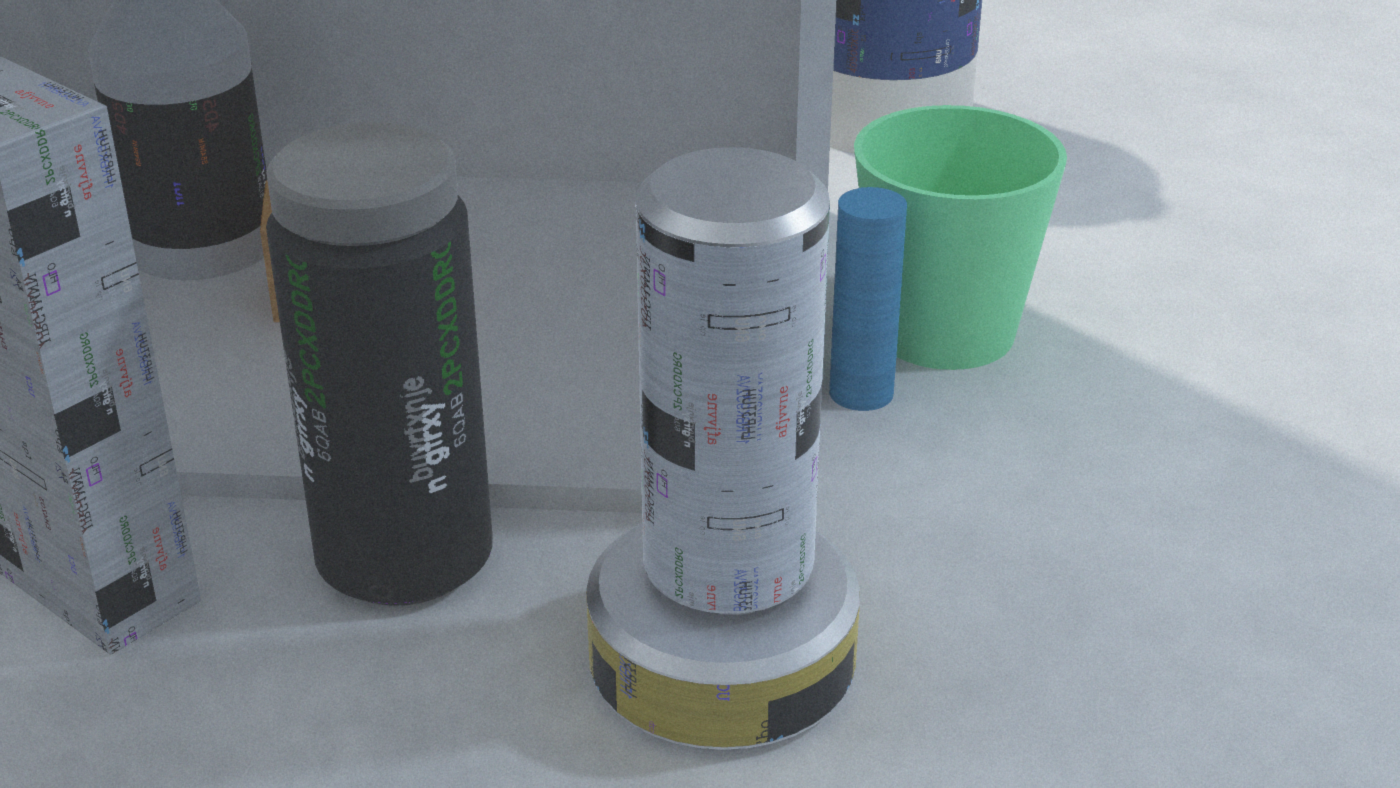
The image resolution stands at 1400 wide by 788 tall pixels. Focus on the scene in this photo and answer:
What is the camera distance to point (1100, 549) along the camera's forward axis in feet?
2.115

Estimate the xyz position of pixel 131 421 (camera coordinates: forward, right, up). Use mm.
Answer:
(569, -174, -8)

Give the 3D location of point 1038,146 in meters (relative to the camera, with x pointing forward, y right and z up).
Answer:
(0.735, 0.134, 0.098)

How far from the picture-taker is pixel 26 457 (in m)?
0.574

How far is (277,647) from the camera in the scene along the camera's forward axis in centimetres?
60.2

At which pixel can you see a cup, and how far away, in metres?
(963, 236), 0.696 metres

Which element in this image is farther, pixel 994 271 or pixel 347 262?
pixel 994 271

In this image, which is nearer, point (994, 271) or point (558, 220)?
point (994, 271)

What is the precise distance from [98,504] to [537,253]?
271mm

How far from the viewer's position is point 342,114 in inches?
33.23

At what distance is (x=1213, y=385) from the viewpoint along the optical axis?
731 millimetres

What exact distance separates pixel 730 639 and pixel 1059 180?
0.826 feet

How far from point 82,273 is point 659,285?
0.557ft

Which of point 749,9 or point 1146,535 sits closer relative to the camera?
point 1146,535

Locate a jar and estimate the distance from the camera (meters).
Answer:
(382,359), 0.559 meters

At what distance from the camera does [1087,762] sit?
559 millimetres

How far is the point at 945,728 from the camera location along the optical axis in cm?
57.1

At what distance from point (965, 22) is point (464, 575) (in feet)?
1.323

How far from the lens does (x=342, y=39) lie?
824 millimetres
